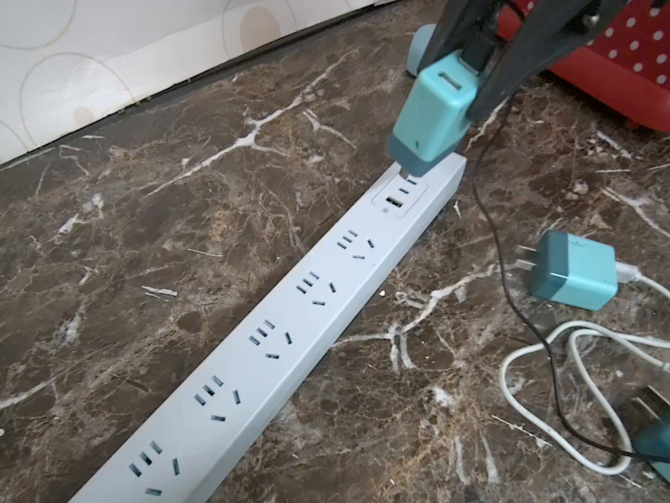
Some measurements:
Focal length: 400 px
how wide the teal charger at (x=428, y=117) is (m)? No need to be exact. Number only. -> 0.03
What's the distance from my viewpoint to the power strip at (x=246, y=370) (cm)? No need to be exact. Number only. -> 22
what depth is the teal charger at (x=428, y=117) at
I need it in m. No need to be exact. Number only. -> 0.19
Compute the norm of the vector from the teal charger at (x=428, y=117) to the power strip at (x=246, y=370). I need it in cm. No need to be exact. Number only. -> 15
